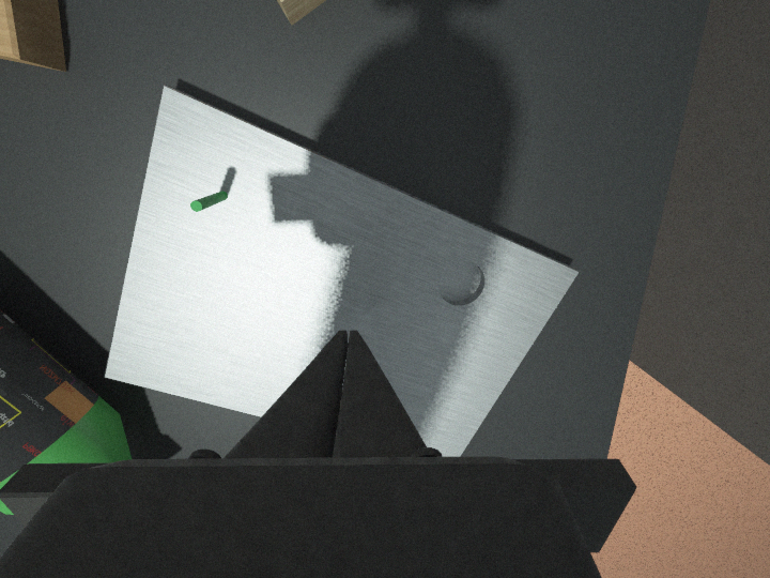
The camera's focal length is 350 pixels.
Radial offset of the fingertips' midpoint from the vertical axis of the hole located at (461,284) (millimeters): 61
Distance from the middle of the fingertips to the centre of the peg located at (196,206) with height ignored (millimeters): 65
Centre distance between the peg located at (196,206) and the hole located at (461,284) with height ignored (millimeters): 123
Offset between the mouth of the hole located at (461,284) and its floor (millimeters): 6
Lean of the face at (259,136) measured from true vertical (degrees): 89
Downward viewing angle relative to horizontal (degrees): 67
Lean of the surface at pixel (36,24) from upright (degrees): 0
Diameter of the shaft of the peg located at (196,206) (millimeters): 4
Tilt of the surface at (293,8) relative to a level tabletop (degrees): 90
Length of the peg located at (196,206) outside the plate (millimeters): 31
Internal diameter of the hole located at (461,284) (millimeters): 25
